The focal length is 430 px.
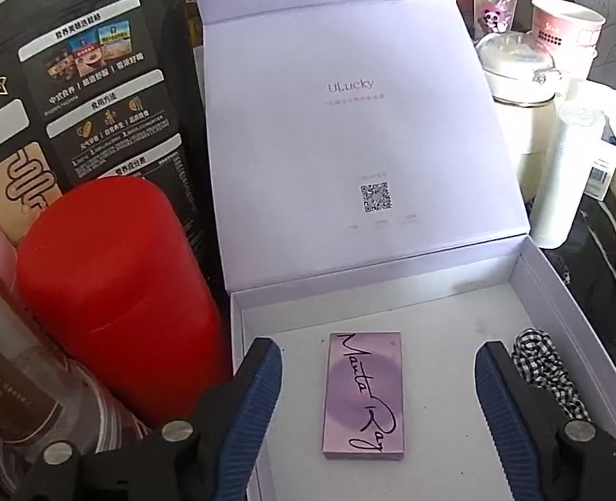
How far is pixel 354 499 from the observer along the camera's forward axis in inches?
9.00

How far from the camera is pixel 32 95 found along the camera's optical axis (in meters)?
0.217

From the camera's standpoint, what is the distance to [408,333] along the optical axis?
1.004 ft

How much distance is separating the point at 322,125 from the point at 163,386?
0.675 ft

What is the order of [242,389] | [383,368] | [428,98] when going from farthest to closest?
[428,98] > [383,368] > [242,389]

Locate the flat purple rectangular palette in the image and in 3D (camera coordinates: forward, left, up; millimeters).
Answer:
(363, 403), at (258, -33, -98)

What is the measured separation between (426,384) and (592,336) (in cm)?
11.8

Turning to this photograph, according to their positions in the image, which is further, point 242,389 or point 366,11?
point 366,11

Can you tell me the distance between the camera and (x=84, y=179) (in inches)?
10.06

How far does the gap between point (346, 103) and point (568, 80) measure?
0.264 meters

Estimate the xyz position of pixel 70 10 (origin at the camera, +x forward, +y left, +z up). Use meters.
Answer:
(0.207, 0.157, 0.146)

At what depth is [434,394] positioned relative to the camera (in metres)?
0.270

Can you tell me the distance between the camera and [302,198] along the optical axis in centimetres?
29.1

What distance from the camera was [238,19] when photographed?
0.318 meters

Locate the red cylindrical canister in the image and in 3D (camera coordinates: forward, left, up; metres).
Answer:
[116, 290], at (0.188, 0.092, -0.019)

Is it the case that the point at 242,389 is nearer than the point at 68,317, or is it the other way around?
the point at 242,389

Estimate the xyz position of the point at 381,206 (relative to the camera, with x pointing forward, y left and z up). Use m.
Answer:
(0.289, -0.050, 0.030)

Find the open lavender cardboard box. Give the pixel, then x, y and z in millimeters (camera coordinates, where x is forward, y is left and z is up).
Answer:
(565, 303), at (249, -173, -38)

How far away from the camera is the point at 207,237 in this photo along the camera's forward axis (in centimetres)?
34.4

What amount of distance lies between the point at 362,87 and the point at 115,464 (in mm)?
295
